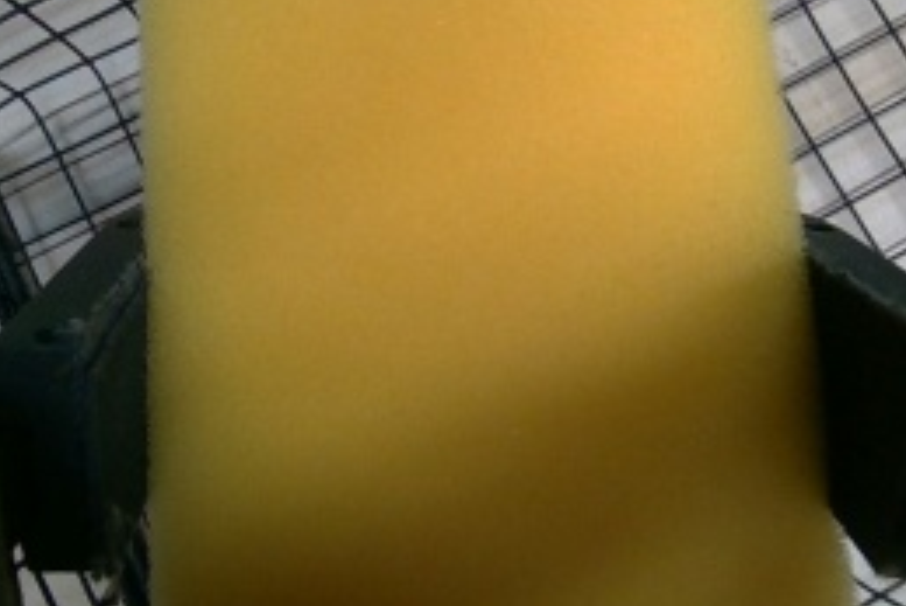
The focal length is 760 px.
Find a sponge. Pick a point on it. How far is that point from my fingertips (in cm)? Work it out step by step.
Where the fingertips would meet: pixel (460, 247), depth: about 11.4 cm
Sponge: pixel (484, 425), depth: about 6.9 cm
Ahead = object depth - fingertip depth = 6.9 - 11.4 = -4.5 cm
Right of the fingertips: about -0.1 cm
Down from the fingertips: about 1.3 cm
Total distance = sqrt(ahead^2 + right^2 + down^2) = sqrt((-4.5)^2 + (-0.1)^2 + 1.3^2) = 4.7 cm
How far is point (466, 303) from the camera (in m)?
0.070
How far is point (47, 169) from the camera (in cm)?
14.5
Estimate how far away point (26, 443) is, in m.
0.063
